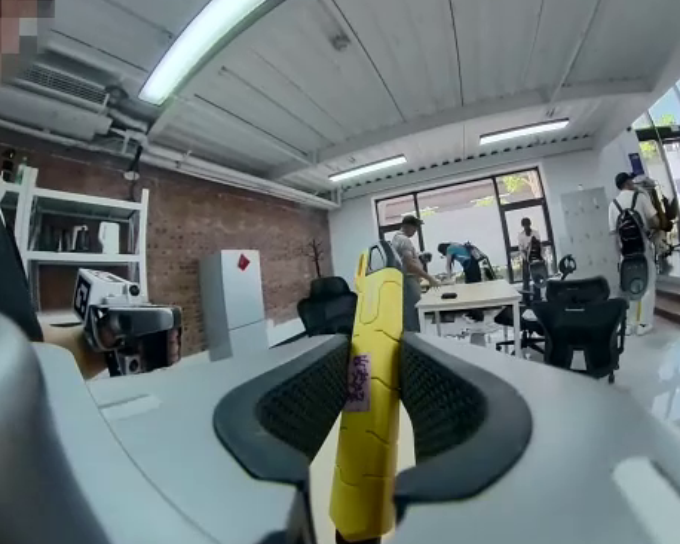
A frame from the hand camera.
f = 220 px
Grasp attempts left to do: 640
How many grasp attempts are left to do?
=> 640 grasp attempts
Where along the depth axis is the brick wall at (178, 240), counting from the camera? In cm, please.
=> The distance from the camera to the brick wall at (178, 240) comes out to 255 centimeters.
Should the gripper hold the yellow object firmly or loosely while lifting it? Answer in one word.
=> Firmly
depth from camera for the spot at pixel (567, 312)
In cm, please.
=> From the look of it, the spot at pixel (567, 312) is 82 centimeters from the camera.
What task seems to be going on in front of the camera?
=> Gripping a handheld tool
From the viewpoint of this shot, is the spot at pixel (554, 272) under 700 centimeters away? Return a boolean.
=> true
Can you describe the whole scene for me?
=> This is a bright indoor workspace with a white ceiling, strip lights and a brick wall on the left. Two dark gripper fingers hold a yellow object above a pale table in the foreground. Several people stand farther back near a white table, office chairs and large windows.
